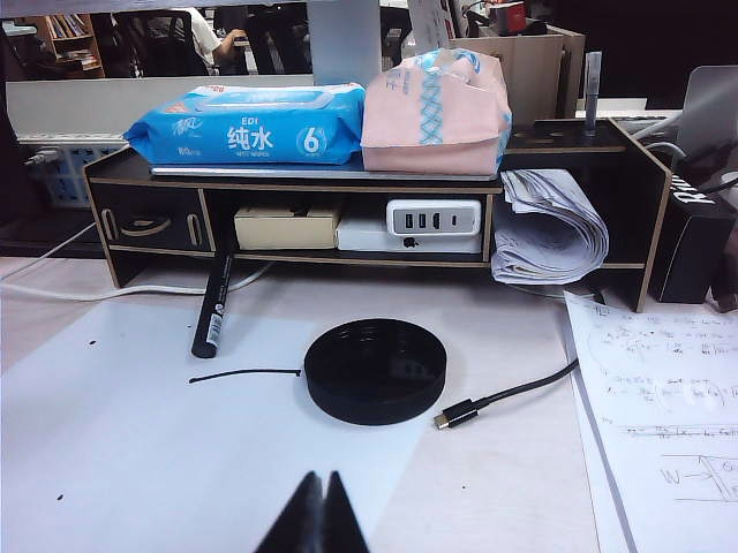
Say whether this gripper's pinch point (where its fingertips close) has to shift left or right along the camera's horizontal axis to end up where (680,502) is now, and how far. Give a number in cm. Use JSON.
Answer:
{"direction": "right", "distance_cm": 16.7}

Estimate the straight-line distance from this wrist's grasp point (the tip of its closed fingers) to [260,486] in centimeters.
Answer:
22.2

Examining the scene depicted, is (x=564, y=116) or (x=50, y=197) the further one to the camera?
(x=50, y=197)

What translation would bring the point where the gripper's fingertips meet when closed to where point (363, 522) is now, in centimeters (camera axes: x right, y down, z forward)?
(0.3, 9.1, 17.6)

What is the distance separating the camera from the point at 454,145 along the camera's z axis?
15.45 inches

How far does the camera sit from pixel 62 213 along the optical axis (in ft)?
2.26

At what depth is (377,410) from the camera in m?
0.33

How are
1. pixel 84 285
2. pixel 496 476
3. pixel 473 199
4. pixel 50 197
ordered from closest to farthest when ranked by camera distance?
1. pixel 496 476
2. pixel 473 199
3. pixel 84 285
4. pixel 50 197

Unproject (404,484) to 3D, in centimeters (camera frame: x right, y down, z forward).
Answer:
(1.6, 11.7, 29.2)

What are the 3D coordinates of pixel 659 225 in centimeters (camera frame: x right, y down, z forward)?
(21.7, -3.8, 40.4)

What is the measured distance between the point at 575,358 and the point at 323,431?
18.4 centimetres

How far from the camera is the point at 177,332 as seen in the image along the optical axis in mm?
438

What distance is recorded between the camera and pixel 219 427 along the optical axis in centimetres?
33.7

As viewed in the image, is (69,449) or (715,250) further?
(715,250)

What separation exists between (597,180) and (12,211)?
23.64 inches

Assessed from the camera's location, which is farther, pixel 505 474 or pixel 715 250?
pixel 715 250

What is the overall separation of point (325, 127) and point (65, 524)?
31.7 cm

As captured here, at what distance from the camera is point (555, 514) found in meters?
0.27

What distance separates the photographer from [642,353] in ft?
1.28

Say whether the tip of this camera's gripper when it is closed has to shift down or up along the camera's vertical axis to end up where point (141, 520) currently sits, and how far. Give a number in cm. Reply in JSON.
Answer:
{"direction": "down", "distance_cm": 9.2}

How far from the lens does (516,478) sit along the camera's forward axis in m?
0.29

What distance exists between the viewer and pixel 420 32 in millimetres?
780

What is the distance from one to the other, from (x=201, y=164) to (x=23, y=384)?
0.711 ft

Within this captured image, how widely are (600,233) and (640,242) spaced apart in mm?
71

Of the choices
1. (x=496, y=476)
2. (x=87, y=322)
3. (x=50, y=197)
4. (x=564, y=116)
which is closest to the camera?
(x=496, y=476)

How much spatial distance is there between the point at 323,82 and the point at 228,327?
0.28 m

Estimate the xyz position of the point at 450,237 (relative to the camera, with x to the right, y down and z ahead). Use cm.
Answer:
(6.4, -3.2, 44.7)
